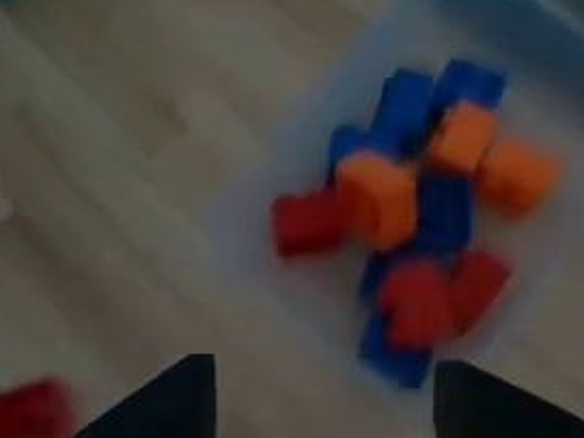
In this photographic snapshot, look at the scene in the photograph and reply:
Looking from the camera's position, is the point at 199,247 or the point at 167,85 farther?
the point at 167,85

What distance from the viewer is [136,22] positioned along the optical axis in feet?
1.321

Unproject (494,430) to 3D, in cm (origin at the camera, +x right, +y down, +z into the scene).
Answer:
(2.4, 2.5, 8.3)

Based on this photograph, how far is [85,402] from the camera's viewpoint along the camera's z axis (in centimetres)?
32.4

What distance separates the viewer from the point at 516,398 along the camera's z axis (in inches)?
3.49

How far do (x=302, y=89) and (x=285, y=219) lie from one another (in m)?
0.095

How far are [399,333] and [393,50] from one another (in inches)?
6.36

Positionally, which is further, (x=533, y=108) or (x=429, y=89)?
(x=533, y=108)

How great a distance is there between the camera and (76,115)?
0.381m

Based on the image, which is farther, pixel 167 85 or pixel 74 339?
pixel 167 85

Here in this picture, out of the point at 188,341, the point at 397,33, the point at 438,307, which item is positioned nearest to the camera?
the point at 438,307

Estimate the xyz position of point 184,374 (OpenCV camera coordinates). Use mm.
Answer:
(-15, 22, 96)

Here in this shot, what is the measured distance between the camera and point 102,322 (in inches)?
13.32

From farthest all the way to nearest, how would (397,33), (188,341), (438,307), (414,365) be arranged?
1. (397,33)
2. (188,341)
3. (414,365)
4. (438,307)

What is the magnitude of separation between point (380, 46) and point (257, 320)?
15.1cm

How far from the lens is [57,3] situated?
409mm

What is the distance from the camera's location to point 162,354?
0.332 meters

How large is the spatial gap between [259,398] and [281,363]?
0.019m

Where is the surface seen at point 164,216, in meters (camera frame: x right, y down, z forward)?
(-0.066, -0.001, 0.359)

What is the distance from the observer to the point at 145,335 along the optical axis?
1.102 ft

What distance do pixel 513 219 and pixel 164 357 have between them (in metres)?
0.185

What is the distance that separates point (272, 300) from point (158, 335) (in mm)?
58

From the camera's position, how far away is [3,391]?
0.994ft
